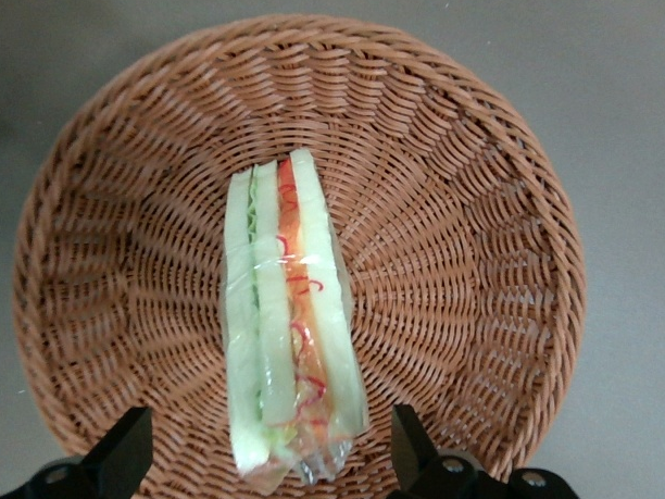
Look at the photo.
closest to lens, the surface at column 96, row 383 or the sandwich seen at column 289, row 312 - The sandwich seen at column 289, row 312
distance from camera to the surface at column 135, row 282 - 9.8 inches
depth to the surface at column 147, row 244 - 9.8 inches
